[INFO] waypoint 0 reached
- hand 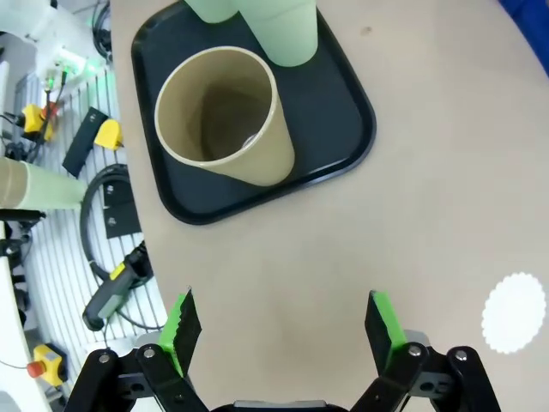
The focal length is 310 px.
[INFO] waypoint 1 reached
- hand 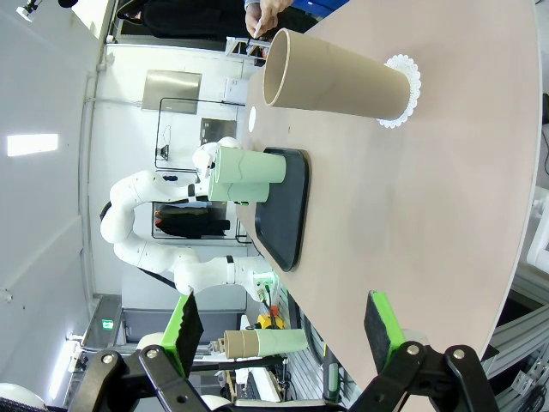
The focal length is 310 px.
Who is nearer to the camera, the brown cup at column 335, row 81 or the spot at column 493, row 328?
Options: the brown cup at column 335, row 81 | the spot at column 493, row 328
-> the spot at column 493, row 328
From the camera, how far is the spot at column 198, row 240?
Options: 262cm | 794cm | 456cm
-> 456cm
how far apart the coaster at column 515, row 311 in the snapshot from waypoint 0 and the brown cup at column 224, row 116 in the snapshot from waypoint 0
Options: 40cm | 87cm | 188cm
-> 40cm
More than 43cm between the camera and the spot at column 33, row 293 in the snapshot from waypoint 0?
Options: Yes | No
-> Yes
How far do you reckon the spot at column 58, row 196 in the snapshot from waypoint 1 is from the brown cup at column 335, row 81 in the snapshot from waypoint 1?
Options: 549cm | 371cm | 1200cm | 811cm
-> 371cm
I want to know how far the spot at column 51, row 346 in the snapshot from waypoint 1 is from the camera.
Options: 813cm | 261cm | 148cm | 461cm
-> 261cm
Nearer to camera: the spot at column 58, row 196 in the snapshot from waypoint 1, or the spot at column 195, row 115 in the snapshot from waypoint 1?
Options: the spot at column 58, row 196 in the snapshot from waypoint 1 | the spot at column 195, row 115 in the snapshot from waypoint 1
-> the spot at column 58, row 196 in the snapshot from waypoint 1
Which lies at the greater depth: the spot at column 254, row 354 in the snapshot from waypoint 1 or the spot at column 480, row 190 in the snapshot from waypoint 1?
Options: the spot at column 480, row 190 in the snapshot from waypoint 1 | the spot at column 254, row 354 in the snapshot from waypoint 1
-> the spot at column 254, row 354 in the snapshot from waypoint 1
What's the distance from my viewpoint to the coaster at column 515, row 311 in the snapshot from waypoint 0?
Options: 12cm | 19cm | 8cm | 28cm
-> 28cm
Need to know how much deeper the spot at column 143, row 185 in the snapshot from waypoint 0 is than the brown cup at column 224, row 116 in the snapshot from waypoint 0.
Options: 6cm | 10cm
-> 6cm
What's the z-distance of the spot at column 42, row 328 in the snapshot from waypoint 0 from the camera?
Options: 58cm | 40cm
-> 58cm
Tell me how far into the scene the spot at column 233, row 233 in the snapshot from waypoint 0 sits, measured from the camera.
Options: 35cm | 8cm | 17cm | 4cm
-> 35cm
